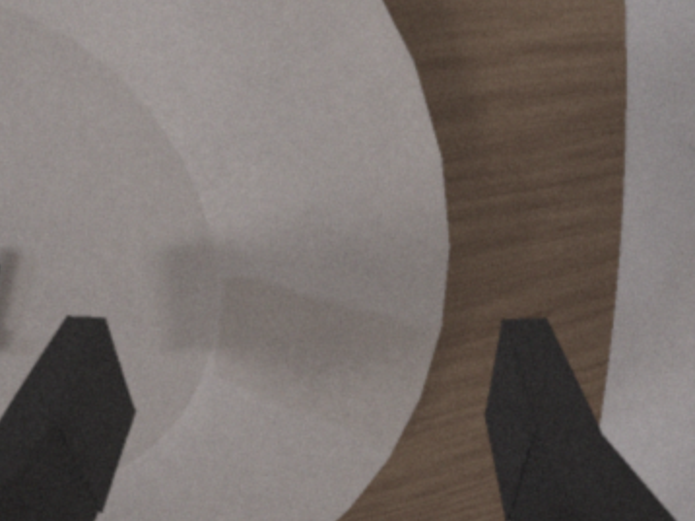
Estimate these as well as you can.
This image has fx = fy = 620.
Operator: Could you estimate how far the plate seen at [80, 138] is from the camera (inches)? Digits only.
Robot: 4.2
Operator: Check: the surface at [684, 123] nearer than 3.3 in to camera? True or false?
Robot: False
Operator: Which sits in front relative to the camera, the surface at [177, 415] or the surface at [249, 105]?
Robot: surface at [249, 105]
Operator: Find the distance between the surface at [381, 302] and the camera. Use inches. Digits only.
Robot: 4.9
